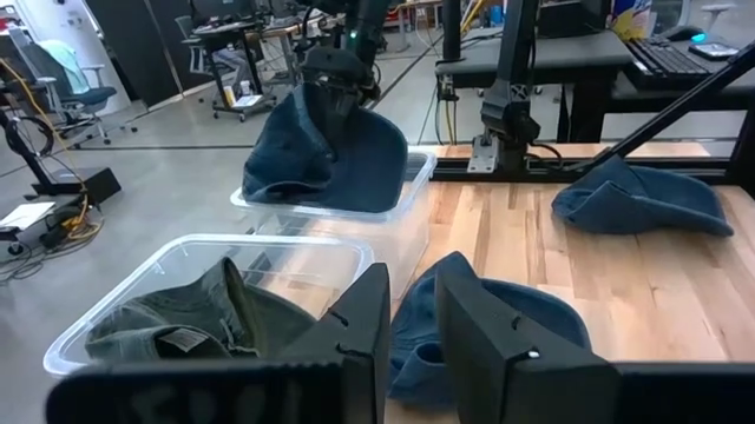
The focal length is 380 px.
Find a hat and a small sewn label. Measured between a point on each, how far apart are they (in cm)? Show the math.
Hat: pixel (339, 172), depth ≈ 50.3 cm
Small sewn label: pixel (184, 339), depth ≈ 29.6 cm
Gap in the image plane ≈ 18.3 cm
Depth gap = 50.3 - 29.6 = 20.7 cm
Straight-line distance = sqrt(gap in the image plane^2 + depth gap^2) = sqrt(18.3^2 + 20.7^2) = 27.6 cm
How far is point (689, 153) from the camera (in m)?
0.72
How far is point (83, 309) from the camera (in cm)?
209.5
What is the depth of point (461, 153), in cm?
87.3
